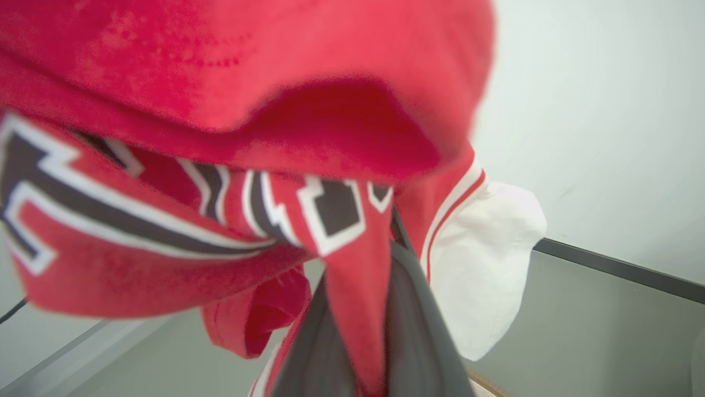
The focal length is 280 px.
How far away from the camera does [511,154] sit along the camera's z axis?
1.948 feet

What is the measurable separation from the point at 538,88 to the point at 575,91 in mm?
57

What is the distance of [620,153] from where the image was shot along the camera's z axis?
0.46 meters

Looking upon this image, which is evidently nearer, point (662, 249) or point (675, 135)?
point (675, 135)

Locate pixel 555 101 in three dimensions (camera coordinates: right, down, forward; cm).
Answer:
(36.2, -17.2, 49.0)

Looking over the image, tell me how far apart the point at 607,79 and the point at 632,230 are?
287 mm

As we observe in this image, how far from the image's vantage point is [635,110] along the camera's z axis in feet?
1.37

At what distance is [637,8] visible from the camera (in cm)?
36.1

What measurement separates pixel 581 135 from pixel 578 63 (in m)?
0.12

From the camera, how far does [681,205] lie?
43.2 centimetres

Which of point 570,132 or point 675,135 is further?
point 570,132

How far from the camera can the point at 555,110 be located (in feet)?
1.63

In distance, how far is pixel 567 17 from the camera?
16.57 inches

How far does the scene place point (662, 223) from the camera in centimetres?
46.4

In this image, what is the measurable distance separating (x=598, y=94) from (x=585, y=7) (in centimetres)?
13.4

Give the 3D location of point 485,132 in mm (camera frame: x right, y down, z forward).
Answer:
(289, -145, 609)

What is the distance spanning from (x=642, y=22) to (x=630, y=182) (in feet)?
0.83

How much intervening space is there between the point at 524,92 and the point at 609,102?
0.428 feet

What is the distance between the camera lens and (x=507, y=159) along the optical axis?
1.983 feet

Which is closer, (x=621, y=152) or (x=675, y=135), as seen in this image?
(x=675, y=135)

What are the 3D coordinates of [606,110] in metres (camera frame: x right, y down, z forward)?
(0.418, -0.144, 0.446)
